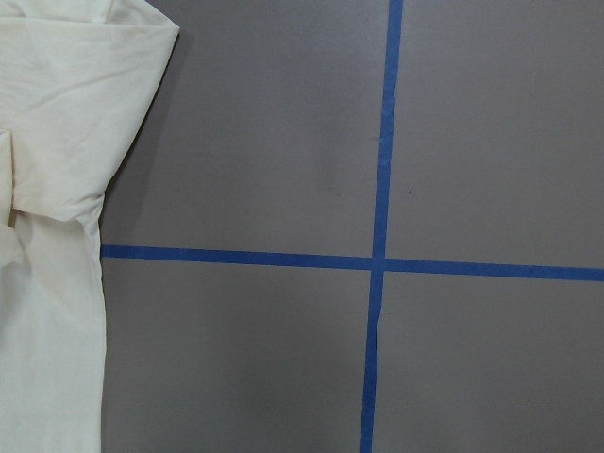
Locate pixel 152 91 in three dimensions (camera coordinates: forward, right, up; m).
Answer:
(0.324, -0.112, 0.100)

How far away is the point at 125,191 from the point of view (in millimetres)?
334

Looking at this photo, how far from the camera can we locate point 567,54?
0.327m

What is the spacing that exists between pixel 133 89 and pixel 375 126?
18.2 cm

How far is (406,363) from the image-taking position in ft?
1.117

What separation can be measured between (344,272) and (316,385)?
92 millimetres

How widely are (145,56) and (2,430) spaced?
312mm

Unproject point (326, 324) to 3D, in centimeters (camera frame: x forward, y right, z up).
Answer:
(33.9, 1.8, -7.7)

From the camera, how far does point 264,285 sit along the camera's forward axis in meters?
0.338

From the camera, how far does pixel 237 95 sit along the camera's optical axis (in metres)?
0.330

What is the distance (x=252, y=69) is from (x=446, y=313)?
0.239 metres

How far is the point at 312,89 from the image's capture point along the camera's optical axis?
32.9cm

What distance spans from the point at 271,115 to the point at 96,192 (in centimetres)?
14.0

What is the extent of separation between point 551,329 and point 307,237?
8.01 inches

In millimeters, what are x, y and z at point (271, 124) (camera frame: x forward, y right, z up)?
(331, -24, 77)

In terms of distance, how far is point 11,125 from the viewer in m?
0.327

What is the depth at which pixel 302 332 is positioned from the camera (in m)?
0.340

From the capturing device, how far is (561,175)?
1.091 feet
